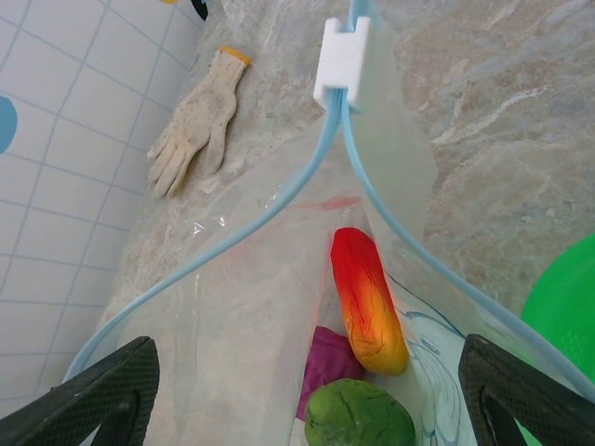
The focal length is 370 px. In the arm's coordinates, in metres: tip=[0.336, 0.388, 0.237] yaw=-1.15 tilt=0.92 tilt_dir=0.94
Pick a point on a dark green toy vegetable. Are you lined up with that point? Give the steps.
Dark green toy vegetable: pixel (350, 413)
Spot straight below the gripper: (471, 343)
Gap right in the picture ≈ -0.053 m
Gap up in the picture ≈ -0.038 m
Picture right, in the arm's axes = (cos(yaw), sin(yaw)) = (cos(-1.15), sin(-1.15)) = (0.408, -0.913)
Picture up, in the arm's axes = (-sin(yaw), cos(yaw)) = (0.913, 0.408)
Move = gap right × picture right + gap up × picture up = -0.053 × (0.408, -0.913) + (-0.038) × (0.913, 0.408) = (-0.056, 0.033) m
Target = tip + move = (0.336, 0.388) + (-0.056, 0.033) = (0.280, 0.421) m
Length of the move = √((-0.056)² + 0.033²) = 0.065 m
Lined up (within 0.02 m)? 0.065 ≥ 0.02, so no
